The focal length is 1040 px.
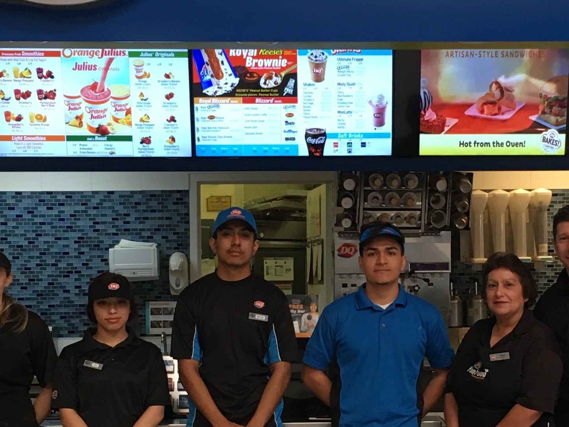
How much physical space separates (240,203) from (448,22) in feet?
9.81

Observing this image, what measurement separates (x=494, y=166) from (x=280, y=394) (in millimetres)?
2795

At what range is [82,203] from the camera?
277 inches

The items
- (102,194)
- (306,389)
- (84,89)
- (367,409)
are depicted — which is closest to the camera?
(367,409)

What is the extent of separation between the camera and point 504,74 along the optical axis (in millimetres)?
5849

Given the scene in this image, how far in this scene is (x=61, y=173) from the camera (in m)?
6.88

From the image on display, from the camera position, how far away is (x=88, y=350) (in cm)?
368

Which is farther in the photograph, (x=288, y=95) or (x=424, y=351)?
(x=288, y=95)

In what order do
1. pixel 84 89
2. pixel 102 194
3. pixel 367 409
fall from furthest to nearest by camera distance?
1. pixel 102 194
2. pixel 84 89
3. pixel 367 409

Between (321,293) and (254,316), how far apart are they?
9.44 ft

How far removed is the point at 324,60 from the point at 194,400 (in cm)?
265

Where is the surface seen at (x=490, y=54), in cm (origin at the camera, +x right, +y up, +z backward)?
(115, 88, -581)

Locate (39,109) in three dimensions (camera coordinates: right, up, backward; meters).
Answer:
(-1.36, 0.58, -5.85)

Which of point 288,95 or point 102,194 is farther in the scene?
point 102,194

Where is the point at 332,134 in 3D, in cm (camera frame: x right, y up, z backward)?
(27, 45, -589)

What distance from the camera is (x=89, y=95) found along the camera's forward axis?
5834 millimetres

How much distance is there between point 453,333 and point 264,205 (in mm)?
1470

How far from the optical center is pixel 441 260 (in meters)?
6.32

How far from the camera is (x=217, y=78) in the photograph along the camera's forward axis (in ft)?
19.1

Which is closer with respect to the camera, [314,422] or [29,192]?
[314,422]

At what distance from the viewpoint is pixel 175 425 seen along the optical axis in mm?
3994

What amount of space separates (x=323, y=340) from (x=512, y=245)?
3.09 m

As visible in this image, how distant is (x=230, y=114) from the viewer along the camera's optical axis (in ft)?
19.2
